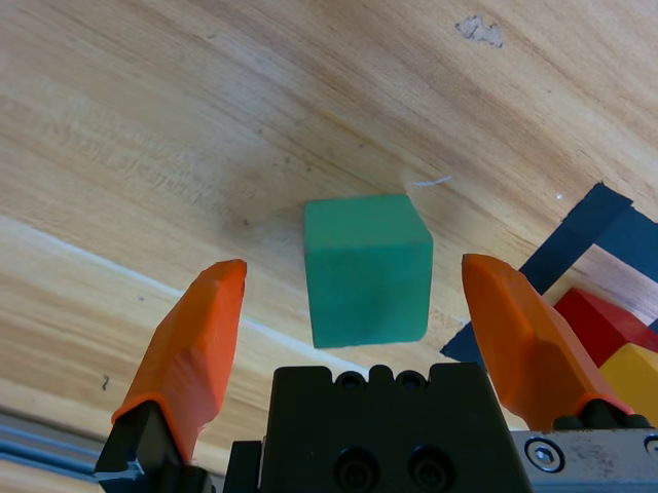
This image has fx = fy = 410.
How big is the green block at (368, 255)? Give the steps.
True span ~ 5.4 cm
Edge pixels: (364, 197), (375, 343)
Span in the image = sqrt((375 - 364)**2 + (343 - 197)**2) = 146 px
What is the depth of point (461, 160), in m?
0.15
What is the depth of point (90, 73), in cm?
13.3
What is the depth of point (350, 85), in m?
0.14
